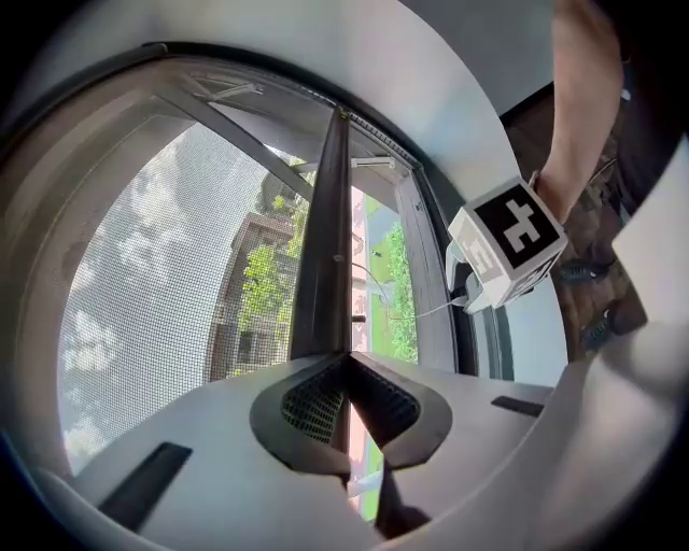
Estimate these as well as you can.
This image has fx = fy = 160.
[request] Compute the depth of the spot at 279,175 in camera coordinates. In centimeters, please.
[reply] Roughly 42.3 centimeters from the viewpoint.
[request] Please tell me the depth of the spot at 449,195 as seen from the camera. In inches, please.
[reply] 20.1 inches.
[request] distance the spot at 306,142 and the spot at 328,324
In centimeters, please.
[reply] Straight line: 48.3 centimeters.
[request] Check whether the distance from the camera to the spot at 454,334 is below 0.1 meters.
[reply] no
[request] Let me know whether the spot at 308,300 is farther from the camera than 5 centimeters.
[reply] yes
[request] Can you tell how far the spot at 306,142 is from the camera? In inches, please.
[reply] Its depth is about 14.6 inches.
